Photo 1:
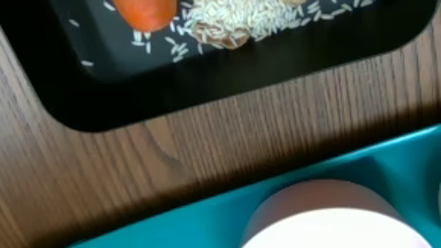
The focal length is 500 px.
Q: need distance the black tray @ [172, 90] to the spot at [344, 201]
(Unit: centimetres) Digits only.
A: 10.7
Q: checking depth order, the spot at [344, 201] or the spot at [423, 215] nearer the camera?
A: spot at [344, 201]
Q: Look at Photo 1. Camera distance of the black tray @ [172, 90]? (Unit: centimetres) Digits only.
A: 25.3
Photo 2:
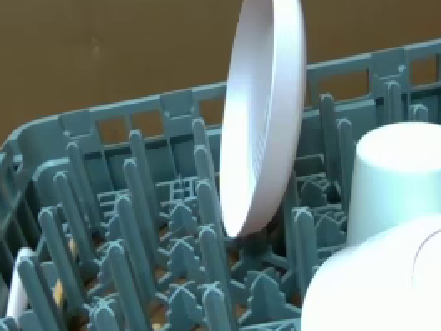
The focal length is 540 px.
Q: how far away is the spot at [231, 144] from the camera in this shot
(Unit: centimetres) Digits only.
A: 41.4
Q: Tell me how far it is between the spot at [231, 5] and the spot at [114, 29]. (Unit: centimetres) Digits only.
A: 12.7
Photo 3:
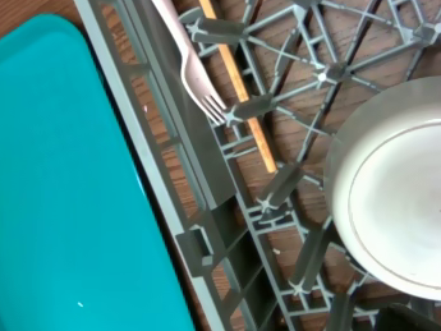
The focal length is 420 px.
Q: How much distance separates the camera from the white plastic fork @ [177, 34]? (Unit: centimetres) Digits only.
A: 29.2
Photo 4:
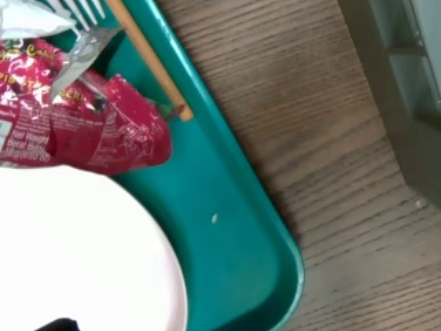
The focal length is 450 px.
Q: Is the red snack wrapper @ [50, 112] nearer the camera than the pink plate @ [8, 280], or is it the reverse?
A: red snack wrapper
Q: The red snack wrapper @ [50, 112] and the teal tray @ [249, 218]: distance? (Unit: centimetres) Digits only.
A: 12.1
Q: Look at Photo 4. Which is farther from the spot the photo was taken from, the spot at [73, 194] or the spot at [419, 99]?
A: spot at [73, 194]
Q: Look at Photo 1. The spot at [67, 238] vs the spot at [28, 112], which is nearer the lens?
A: spot at [28, 112]
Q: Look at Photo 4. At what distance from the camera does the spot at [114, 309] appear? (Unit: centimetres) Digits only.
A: 29.2
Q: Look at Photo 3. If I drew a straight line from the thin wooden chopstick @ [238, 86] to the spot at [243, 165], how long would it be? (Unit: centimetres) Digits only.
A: 6.9
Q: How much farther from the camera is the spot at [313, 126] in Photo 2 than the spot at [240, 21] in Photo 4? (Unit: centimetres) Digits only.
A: 24.0
